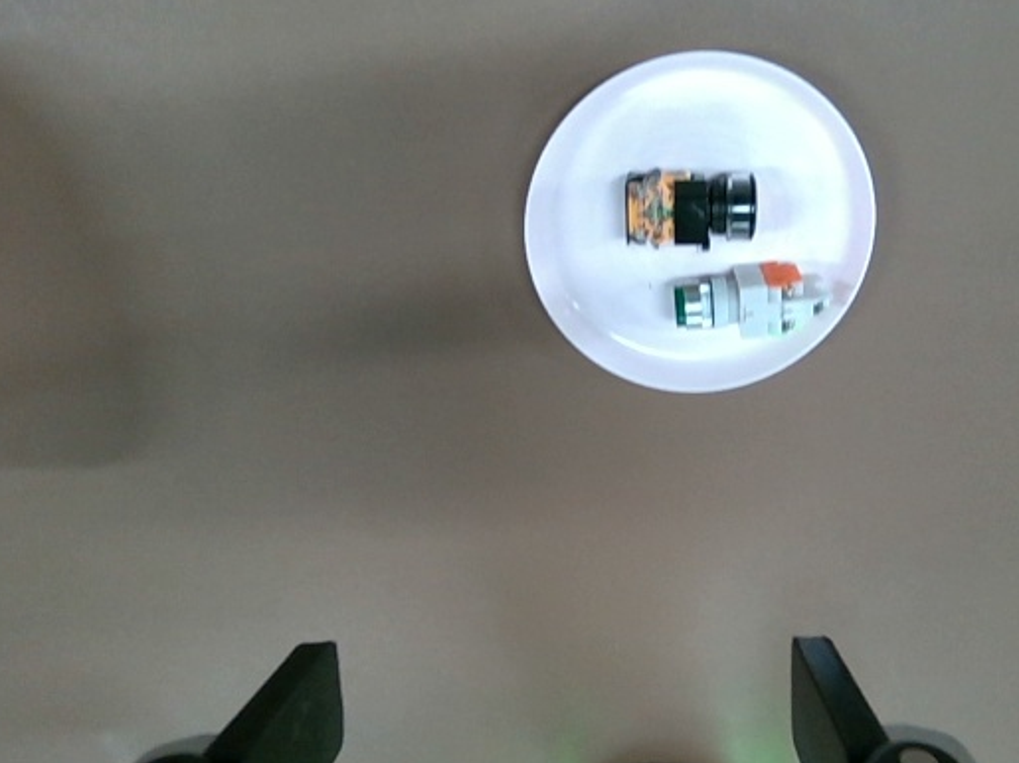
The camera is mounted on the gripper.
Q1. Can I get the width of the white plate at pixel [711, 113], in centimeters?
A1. 18.6

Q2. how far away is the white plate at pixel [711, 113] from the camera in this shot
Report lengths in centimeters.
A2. 39.1

